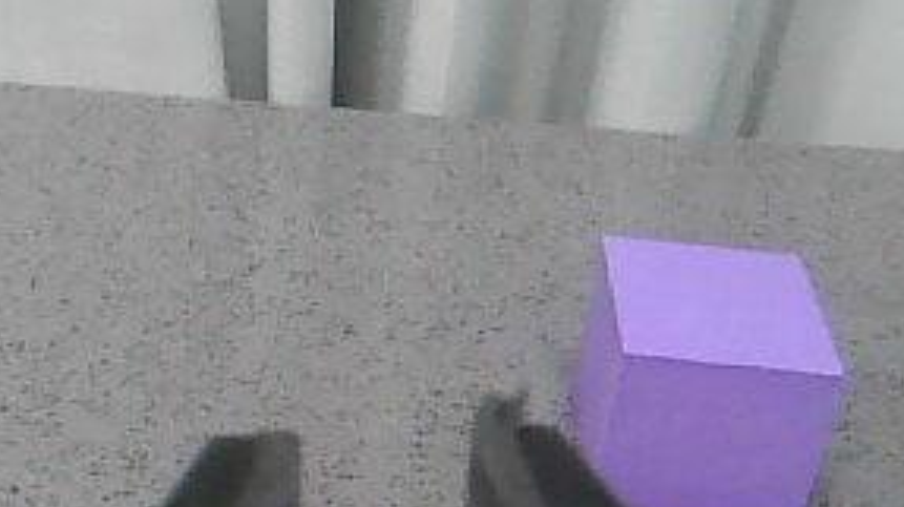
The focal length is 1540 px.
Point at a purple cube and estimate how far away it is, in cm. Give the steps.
Position in the image: (710, 382)
Opposite edges: (578, 373), (841, 401)
Apparent size = sqrt((841 - 578)^2 + (401 - 373)^2) = 264 px
True size ≈ 7.8 cm
Depth = focal length * true size / apparent size = 1540 * 7.8 / 264 = 45.5 cm
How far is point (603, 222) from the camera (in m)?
0.597
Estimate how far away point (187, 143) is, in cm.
61.9
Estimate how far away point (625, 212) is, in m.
0.603
